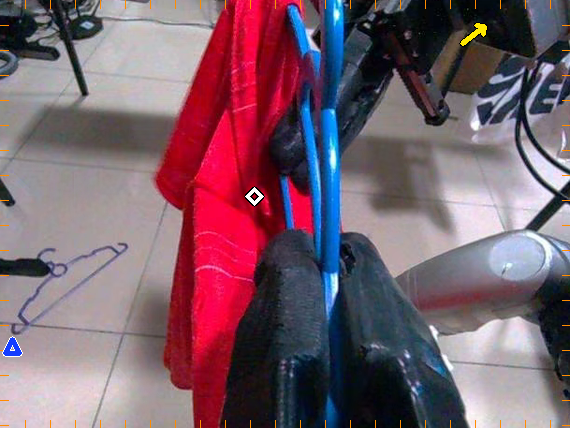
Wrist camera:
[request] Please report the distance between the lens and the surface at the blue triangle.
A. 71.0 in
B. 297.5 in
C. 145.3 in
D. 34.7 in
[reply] D. 34.7 in
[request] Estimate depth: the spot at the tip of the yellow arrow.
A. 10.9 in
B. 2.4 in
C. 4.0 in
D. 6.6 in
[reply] D. 6.6 in
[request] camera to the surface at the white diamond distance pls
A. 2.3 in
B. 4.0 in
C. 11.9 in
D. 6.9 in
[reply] D. 6.9 in
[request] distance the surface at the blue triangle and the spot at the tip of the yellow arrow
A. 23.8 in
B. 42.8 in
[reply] B. 42.8 in
